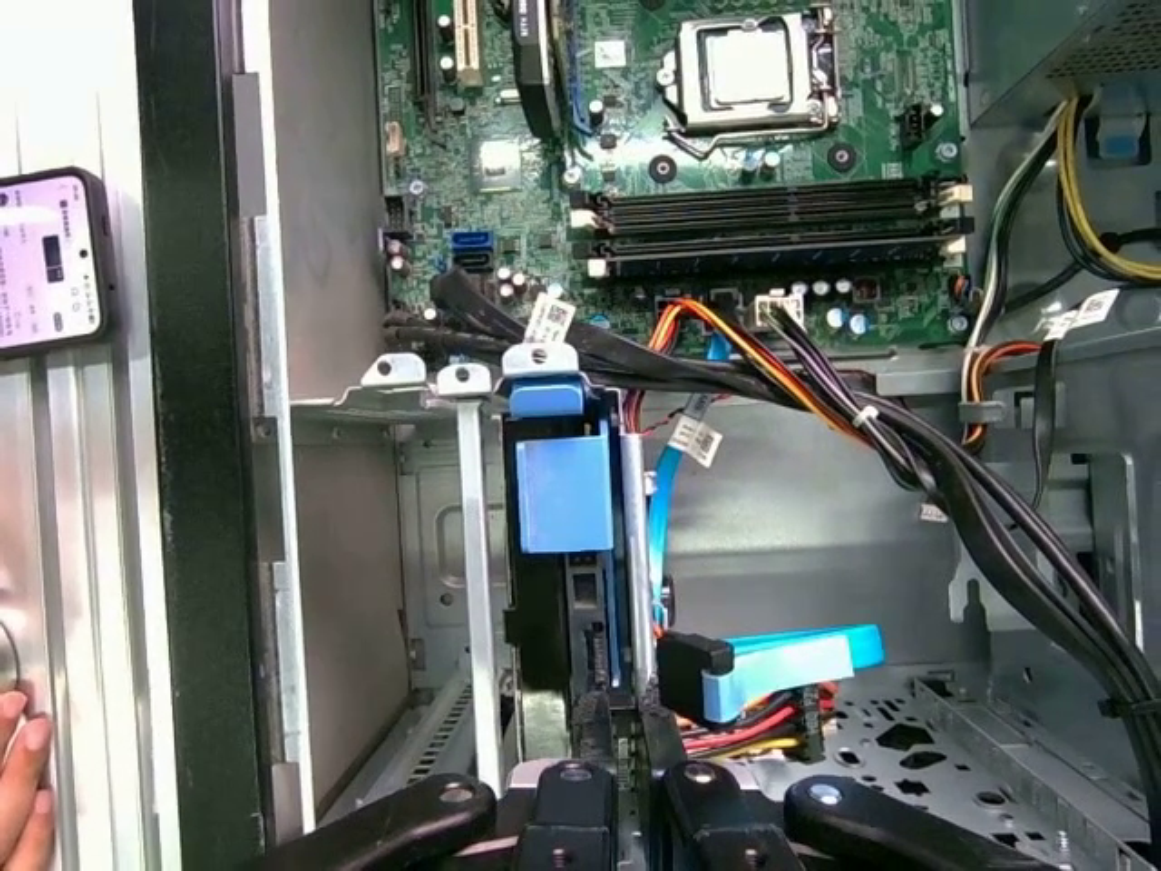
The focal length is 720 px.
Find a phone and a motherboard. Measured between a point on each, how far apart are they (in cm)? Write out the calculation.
Phone: pixel (55, 213), depth ≈ 31.8 cm
Motherboard: pixel (744, 155), depth ≈ 30.0 cm
Offset across the image ≈ 30.5 cm
Depth offset = 31.8 - 30.0 = 1.8 cm
Straight-line distance = √(offset across the image² + depth offset²) = √(30.5² + 1.8²) = 30.6 cm
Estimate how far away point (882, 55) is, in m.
0.298
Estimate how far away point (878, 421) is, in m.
0.246
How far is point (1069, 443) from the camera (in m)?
0.239
